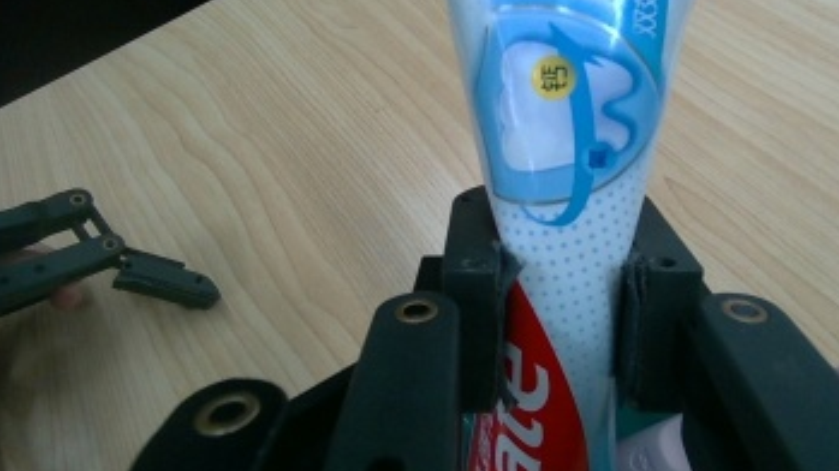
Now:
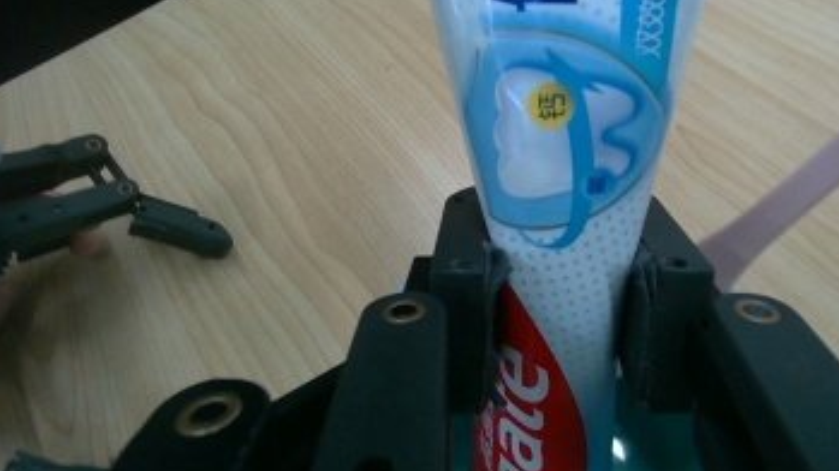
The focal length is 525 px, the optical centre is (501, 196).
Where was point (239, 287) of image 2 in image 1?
[225, 339]
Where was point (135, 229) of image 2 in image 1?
[120, 284]
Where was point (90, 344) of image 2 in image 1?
[69, 399]
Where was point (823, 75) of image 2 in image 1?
[806, 128]
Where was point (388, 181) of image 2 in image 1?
[377, 230]
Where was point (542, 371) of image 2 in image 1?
moved
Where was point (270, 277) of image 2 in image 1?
[257, 329]
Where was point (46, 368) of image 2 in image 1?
[23, 425]
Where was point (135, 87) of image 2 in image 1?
[120, 124]
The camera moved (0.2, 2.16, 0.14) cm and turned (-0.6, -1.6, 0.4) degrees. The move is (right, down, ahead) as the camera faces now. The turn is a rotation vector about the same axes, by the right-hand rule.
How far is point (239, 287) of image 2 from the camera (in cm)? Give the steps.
Match in image 1: (225, 339)
Lens distortion: small
Corrected for the turn = (225, 339) rotated by (0.6, 1.6, -0.4) degrees = (245, 333)
Parallax in y = 333 − 287 = 46 px
Pixels from centre = 333 − 196 = 137 px
Depth = (focal length × move down − pixels from centre × move ahead) ÷ parallax = (525 × 2.16 − 137 × 0.14) ÷ 46 = (1134 − 19.18) ÷ 46 = 1114.82 ÷ 46 = 24.2 cm
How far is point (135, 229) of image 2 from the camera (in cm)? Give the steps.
Match in image 1: (120, 284)
Lens distortion: small
Corrected for the turn = (120, 284) rotated by (0.6, 1.6, -0.4) degrees = (143, 279)
Parallax in y = 279 − 229 = 50 px
Pixels from centre = 279 − 196 = 83 px
Depth = (focal length × move down − pixels from centre × move ahead) ÷ parallax = (525 × 2.16 − 83 × 0.14) ÷ 50 = (1134 − 11.62) ÷ 50 = 1122.38 ÷ 50 = 22.4 cm
